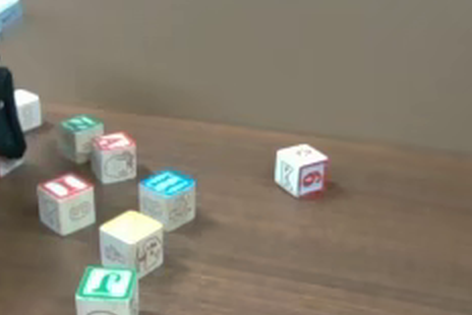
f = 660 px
<question>When pixel columns are numbered from the right, which object has the smaller column index, the yellow-faced cube at [133, 232] or the red-faced cube at [300, 161]?</question>
<answer>the red-faced cube</answer>
<question>Which side of the frame should the arm head for if it wants to avoid the yellow-faced cube at [133, 232]: left or right?</question>
<answer>right</answer>
